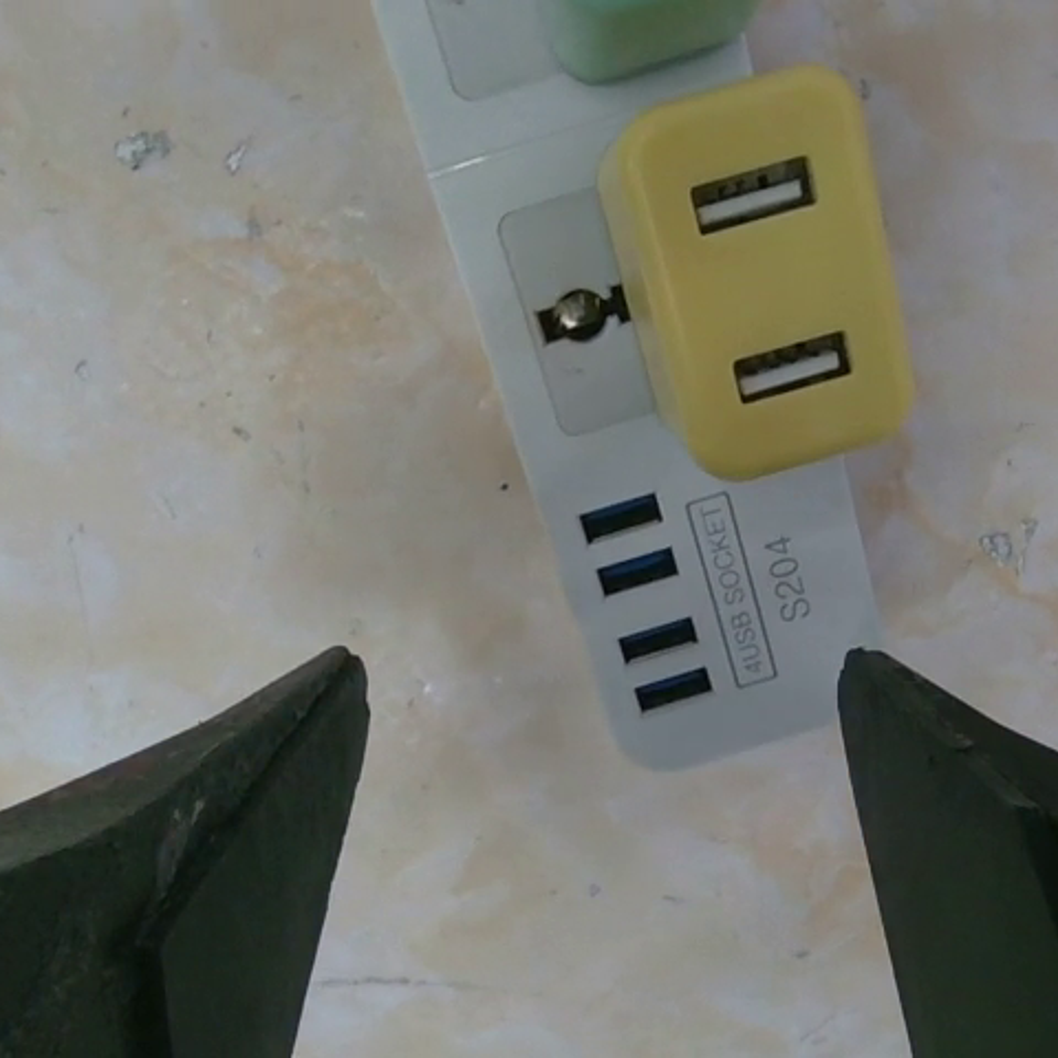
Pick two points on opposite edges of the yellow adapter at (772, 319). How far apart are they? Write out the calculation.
True size ~ 3.9 cm
Endpoints: (715, 90), (808, 462)
Size in pixels = sqrt((808 - 715)**2 + (462 - 90)**2) = 383 px
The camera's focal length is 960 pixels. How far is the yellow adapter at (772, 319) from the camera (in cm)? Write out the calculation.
Depth = focal length * true size / size in pixels = 960 * 3.9 / 383 = 9.8 cm
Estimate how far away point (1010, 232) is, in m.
0.17
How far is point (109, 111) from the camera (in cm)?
15.5
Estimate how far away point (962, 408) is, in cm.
18.1
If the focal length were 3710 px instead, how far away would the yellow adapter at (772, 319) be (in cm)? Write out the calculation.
Depth = focal length * true size / size in pixels = 3710 * 3.9 / 383 = 37.8 cm
